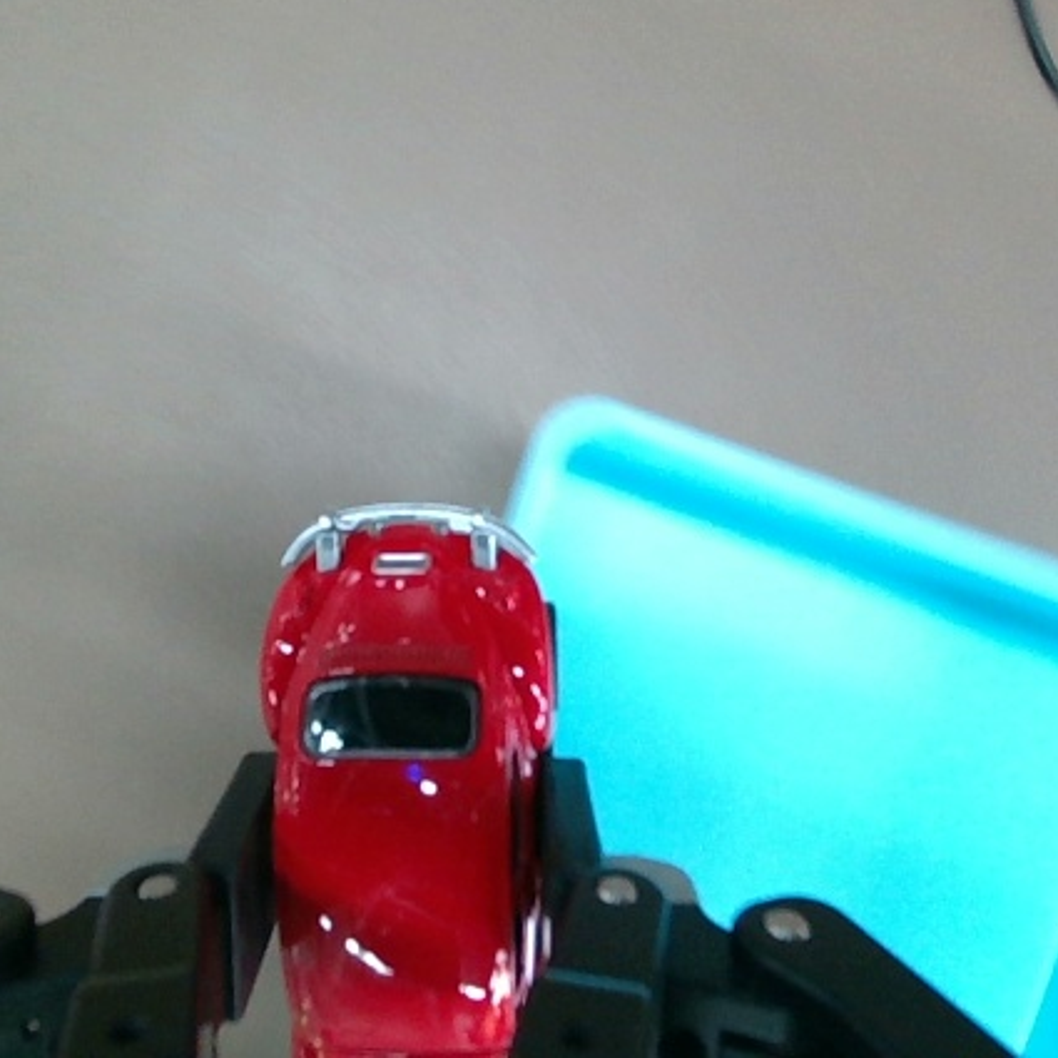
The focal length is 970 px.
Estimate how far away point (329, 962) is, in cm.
13.1
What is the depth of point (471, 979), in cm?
13.0
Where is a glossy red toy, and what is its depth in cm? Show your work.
Pixel: (407, 797)
Edges: (275, 780), (541, 780)
Apparent span = 541 - 275 = 266 px
Actual span ≈ 3.9 cm
Depth = focal length · actual span / apparent span = 970 · 3.9 / 266 = 14.2 cm
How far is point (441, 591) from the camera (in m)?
0.15
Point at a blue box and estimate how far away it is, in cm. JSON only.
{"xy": [875, 735], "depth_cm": 31.5}
